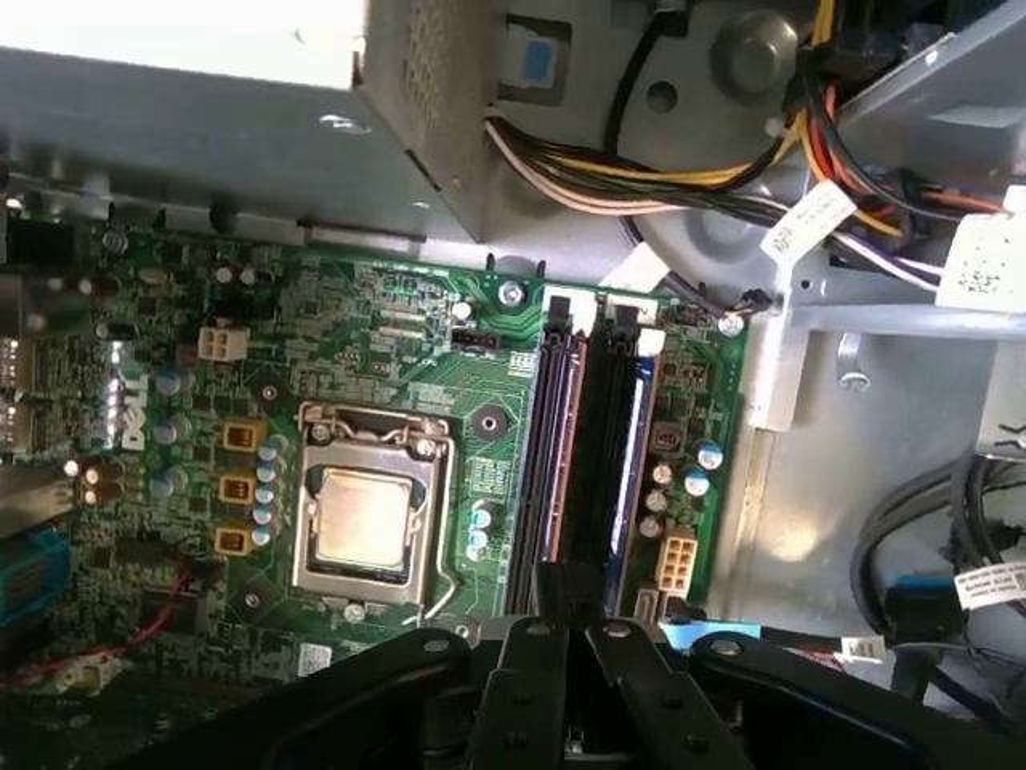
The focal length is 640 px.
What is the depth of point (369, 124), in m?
0.077
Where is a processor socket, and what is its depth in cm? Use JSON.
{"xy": [372, 514], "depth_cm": 21.2}
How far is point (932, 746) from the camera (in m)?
0.077
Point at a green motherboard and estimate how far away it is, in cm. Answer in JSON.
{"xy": [241, 369], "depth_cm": 21.4}
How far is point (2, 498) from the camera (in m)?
0.206
